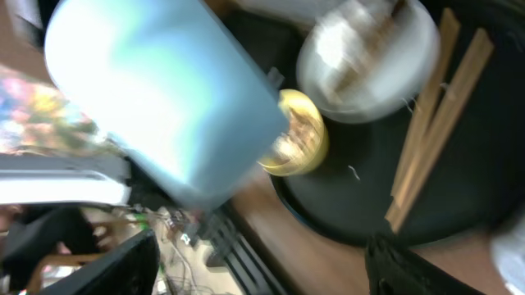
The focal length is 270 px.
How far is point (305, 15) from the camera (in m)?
0.457
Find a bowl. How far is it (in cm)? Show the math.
Position in the image: (299, 134)
Edge pixels: (287, 175), (310, 99)
Size in pixels = sqrt((310 - 287)**2 + (175 - 99)**2) = 79 px
Real size ~ 11.8 cm
Depth = focal length * real size / size in pixels = 270 * 11.8 / 79 = 40.3 cm
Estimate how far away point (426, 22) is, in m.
0.335
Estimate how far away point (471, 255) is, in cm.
26.2
